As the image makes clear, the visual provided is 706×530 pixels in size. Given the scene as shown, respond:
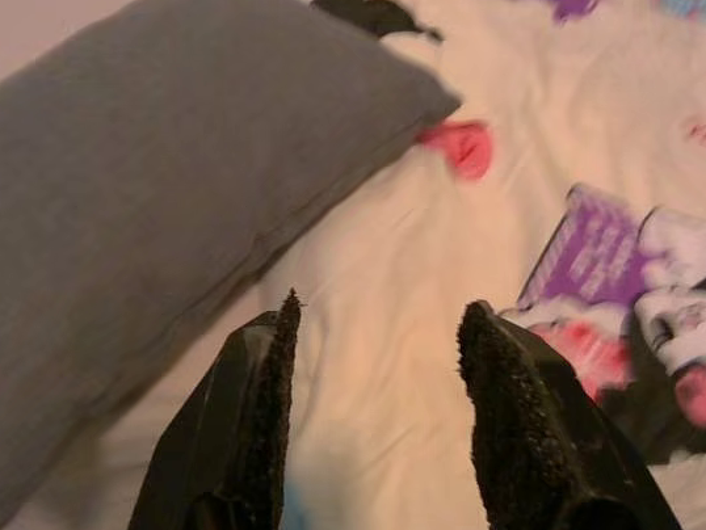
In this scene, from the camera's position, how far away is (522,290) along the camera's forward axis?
0.359 meters

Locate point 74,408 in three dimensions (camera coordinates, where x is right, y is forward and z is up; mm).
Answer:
(-141, 262, -72)

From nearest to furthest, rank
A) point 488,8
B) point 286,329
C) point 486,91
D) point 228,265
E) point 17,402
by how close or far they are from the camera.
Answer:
point 286,329
point 17,402
point 228,265
point 486,91
point 488,8

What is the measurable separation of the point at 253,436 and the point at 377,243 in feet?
0.969

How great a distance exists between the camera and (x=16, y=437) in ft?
0.800

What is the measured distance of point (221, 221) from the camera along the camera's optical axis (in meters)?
0.308

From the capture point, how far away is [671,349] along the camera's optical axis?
1.162 feet

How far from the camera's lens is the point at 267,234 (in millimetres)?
333

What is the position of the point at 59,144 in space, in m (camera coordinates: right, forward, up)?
(-0.167, 0.296, 0.068)

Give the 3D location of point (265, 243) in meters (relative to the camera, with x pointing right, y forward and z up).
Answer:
(-0.056, 0.336, 0.014)

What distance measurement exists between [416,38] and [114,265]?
1.145 feet

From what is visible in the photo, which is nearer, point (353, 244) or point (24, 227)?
point (24, 227)

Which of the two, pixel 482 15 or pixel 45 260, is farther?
pixel 482 15

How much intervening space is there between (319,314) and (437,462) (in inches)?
4.48

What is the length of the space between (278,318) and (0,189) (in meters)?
0.255

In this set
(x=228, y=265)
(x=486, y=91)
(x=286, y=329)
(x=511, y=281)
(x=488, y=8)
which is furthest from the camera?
(x=488, y=8)

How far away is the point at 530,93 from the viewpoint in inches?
18.63

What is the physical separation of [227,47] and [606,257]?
11.81 inches

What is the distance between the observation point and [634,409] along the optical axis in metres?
0.337

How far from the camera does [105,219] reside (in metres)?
0.282

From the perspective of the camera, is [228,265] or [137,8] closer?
[228,265]

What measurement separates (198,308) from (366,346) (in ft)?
0.343

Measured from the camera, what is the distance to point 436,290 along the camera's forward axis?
13.87 inches
